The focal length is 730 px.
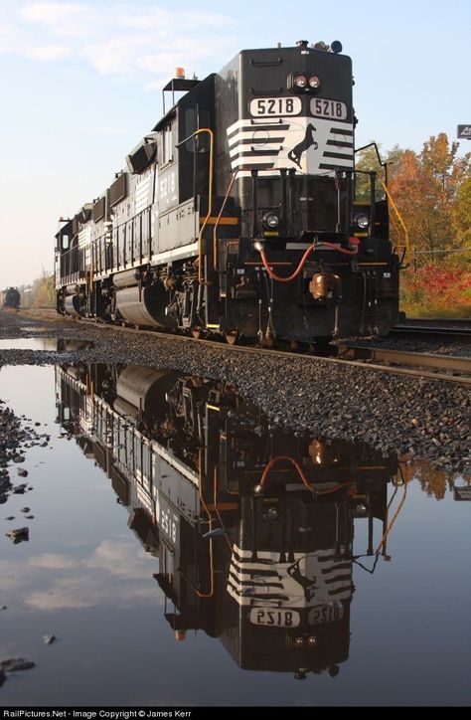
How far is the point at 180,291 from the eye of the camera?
13.4 m

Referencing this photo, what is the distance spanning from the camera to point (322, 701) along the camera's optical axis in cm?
200

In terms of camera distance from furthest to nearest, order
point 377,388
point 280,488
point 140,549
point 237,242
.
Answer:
point 237,242 > point 377,388 > point 280,488 > point 140,549

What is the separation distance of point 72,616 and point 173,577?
1.59 feet

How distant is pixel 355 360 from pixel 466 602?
25.6 ft

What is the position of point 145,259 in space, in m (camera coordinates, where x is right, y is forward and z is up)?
(-1.94, 15.73, 2.18)

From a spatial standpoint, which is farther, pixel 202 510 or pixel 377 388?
pixel 377 388

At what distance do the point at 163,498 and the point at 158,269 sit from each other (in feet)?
37.5

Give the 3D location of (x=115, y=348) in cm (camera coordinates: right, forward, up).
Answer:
(-228, 1391, 22)

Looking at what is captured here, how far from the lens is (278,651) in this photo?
7.62 feet

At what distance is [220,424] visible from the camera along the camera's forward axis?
617 centimetres

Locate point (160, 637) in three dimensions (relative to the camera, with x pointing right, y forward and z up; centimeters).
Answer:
(-24, 237, -90)

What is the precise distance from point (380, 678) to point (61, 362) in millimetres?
10467

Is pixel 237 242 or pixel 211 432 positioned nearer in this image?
pixel 211 432

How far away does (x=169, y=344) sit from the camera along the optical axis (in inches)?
548

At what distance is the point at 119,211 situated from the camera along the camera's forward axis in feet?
66.4

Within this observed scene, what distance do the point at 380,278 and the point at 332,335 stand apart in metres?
1.03

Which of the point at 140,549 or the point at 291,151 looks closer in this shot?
the point at 140,549

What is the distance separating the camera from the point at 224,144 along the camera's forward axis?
1147 centimetres

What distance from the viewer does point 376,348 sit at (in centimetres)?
1141

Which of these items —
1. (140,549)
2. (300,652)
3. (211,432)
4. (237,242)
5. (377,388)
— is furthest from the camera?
(237,242)

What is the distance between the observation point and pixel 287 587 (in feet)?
9.15

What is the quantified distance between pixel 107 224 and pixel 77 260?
9136 mm
